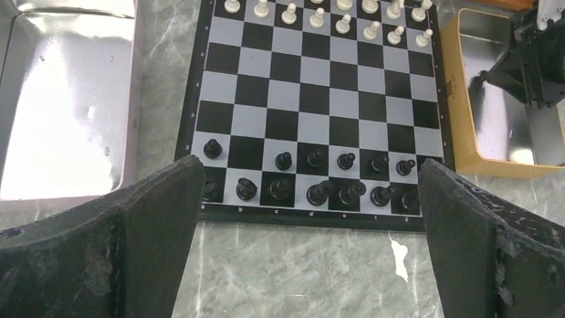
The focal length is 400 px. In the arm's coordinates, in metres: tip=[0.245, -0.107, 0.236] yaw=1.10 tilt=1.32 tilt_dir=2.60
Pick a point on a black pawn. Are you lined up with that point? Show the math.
Black pawn: at (212, 149)
Going straight down, the gripper lands at: (248, 239)
Offset right in the picture ≈ -0.041 m
Offset up in the picture ≈ 0.072 m
Picture right, in the arm's axes = (cos(yaw), sin(yaw)) = (cos(1.10), sin(1.10)) = (0.454, 0.891)
Picture up, in the arm's axes = (-sin(yaw), cos(yaw)) = (-0.891, 0.454)
Move = offset right · picture right + offset up · picture up = -0.041 · (0.454, 0.891) + 0.072 · (-0.891, 0.454) = (-0.083, -0.004) m
Goal = tip + move = (0.245, -0.107) + (-0.083, -0.004) = (0.162, -0.111) m
Distance to move = √((-0.083)² + (-0.004)²) = 0.083 m
Lined up (within 0.02 m)? 0.083 ≥ 0.02, so no
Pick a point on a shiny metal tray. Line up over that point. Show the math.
Shiny metal tray: at (43, 135)
Going straight down, the gripper lands at: (248, 239)
Offset right in the picture ≈ -0.183 m
Offset up in the picture ≈ 0.078 m
Picture right, in the arm's axes = (cos(yaw), sin(yaw)) = (cos(1.10), sin(1.10)) = (0.454, 0.891)
Picture up, in the arm's axes = (-sin(yaw), cos(yaw)) = (-0.891, 0.454)
Move = offset right · picture right + offset up · picture up = -0.183 · (0.454, 0.891) + 0.078 · (-0.891, 0.454) = (-0.153, -0.128) m
Goal = tip + move = (0.245, -0.107) + (-0.153, -0.128) = (0.092, -0.235) m
Distance to move = √((-0.153)² + (-0.128)²) = 0.199 m
Lined up before the move (within 0.02 m)? 0.199 ≥ 0.02, so no
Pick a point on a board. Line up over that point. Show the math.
Board: at (301, 90)
Going straight down, the gripper lands at: (248, 239)
Offset right in the picture ≈ 0.039 m
Offset up in the picture ≈ 0.147 m
Picture right, in the arm's axes = (cos(yaw), sin(yaw)) = (cos(1.10), sin(1.10)) = (0.454, 0.891)
Picture up, in the arm's axes = (-sin(yaw), cos(yaw)) = (-0.891, 0.454)
Move = offset right · picture right + offset up · picture up = 0.039 · (0.454, 0.891) + 0.147 · (-0.891, 0.454) = (-0.113, 0.101) m
Goal = tip + move = (0.245, -0.107) + (-0.113, 0.101) = (0.132, -0.006) m
Distance to move = √((-0.113)² + 0.101²) = 0.152 m
Lined up before the move (within 0.02 m)? 0.152 ≥ 0.02, so no
